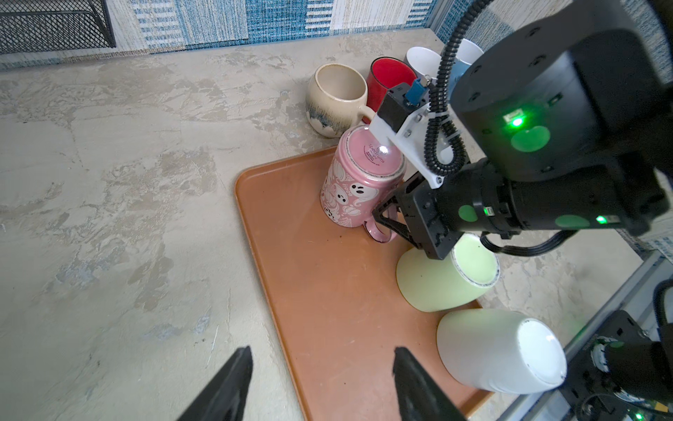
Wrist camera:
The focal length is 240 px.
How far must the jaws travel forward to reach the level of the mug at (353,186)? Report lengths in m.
0.191 m
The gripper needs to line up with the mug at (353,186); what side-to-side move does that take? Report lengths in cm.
3.8 cm to the right
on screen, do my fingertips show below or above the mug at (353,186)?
below
